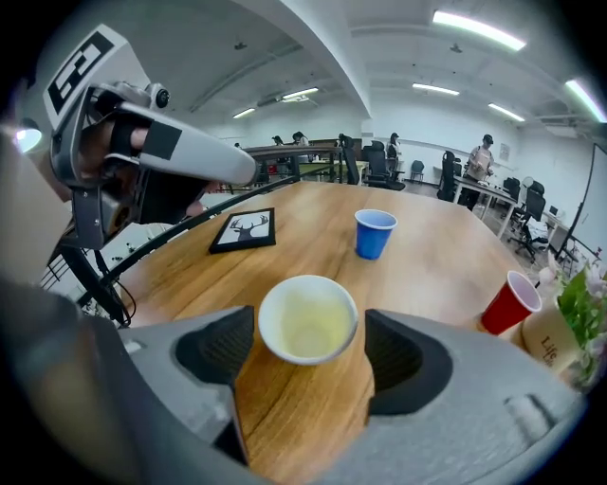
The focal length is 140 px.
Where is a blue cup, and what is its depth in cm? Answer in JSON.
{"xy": [375, 232], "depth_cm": 21.7}
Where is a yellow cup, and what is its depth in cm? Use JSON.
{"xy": [307, 319], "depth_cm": 10.7}
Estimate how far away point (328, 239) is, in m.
0.32
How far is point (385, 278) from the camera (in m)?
0.22
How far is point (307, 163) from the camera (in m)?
2.33
